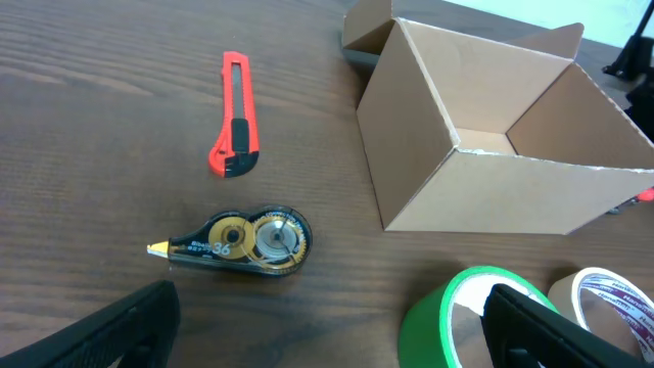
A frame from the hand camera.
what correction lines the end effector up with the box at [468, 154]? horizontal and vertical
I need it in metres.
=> Move 0.08 metres to the right and 0.00 metres up.
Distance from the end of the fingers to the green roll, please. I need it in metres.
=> 0.11 metres.
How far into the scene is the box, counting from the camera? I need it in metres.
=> 0.19 metres from the camera.
